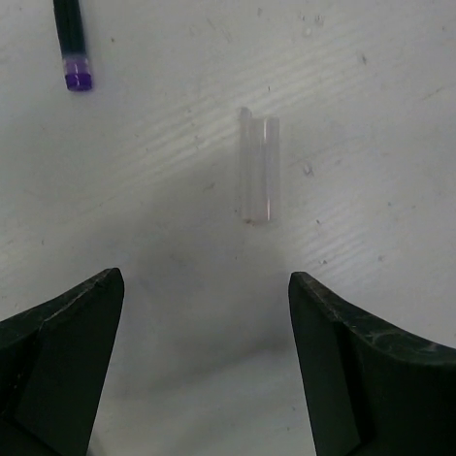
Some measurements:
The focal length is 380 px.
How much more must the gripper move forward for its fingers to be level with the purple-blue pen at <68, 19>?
7 centimetres along the approach axis.
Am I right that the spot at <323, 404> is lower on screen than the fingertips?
Yes.
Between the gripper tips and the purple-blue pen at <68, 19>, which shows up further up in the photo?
In the photo, the purple-blue pen at <68, 19> appears further up.
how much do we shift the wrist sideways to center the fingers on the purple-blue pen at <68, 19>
Approximately 5 centimetres to the left.
